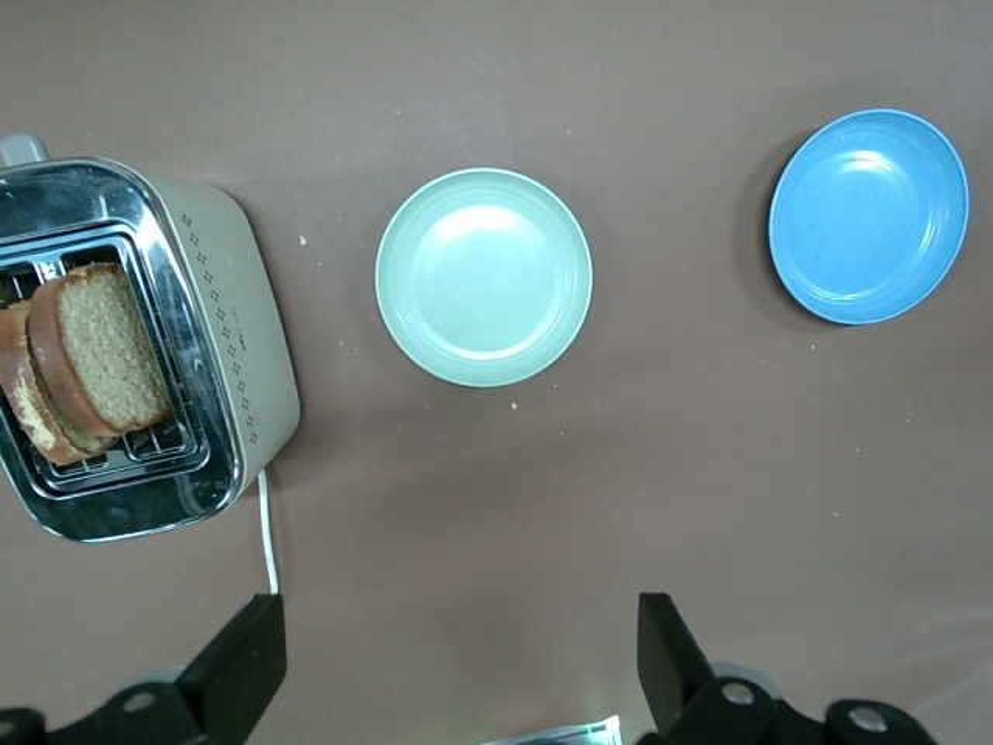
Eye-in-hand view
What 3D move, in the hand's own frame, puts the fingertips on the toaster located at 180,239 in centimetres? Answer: left by 19.8; up by 13.2; forward by 23.4
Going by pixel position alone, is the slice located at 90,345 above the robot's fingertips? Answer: yes
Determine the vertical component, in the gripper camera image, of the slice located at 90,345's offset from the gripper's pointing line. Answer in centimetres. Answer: up by 6.5
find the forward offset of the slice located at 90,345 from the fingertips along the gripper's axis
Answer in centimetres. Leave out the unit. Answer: 19.9
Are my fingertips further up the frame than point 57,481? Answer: no
